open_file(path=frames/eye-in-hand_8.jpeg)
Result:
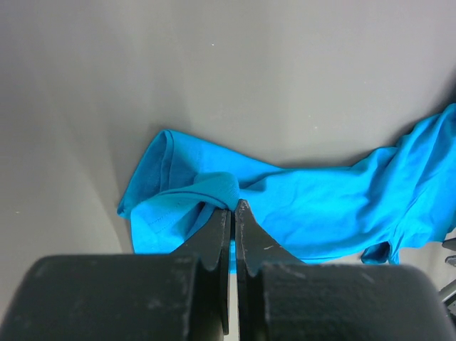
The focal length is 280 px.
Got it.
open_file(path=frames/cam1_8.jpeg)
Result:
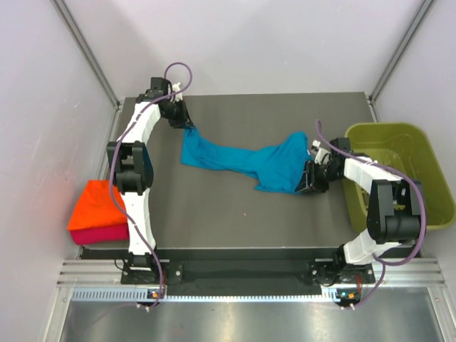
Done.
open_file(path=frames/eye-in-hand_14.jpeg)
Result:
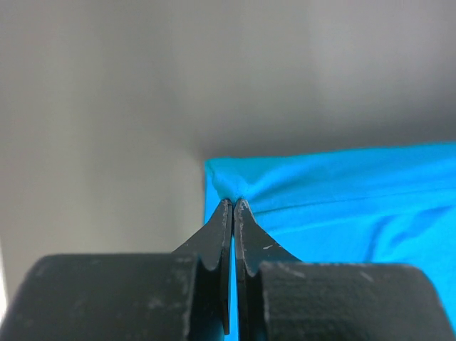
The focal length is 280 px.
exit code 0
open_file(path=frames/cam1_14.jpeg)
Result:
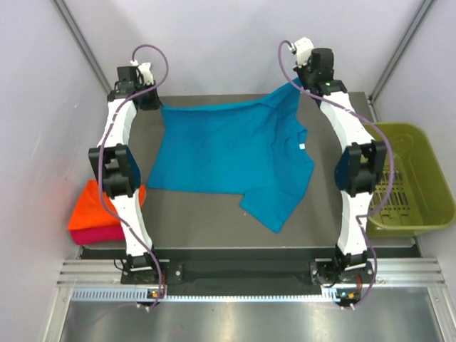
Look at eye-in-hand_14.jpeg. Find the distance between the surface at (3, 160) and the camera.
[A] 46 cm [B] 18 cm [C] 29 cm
[C]
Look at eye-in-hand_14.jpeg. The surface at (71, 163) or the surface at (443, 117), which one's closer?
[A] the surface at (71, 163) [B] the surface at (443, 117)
[A]
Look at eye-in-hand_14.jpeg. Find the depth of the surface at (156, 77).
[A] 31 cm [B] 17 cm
[A]
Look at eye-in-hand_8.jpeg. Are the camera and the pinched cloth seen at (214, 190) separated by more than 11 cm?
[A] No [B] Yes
[B]
